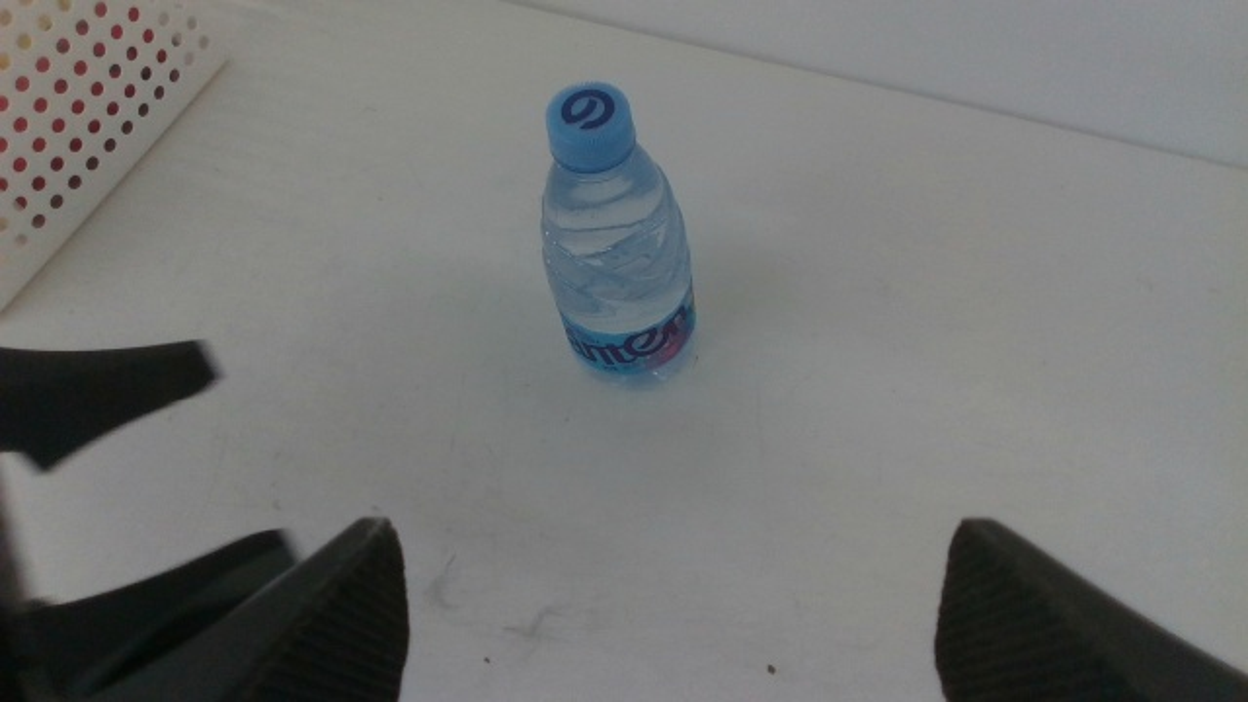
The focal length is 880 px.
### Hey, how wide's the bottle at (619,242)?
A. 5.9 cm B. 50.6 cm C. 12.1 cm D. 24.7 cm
A.

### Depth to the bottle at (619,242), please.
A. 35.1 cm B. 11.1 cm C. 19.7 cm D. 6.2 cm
A.

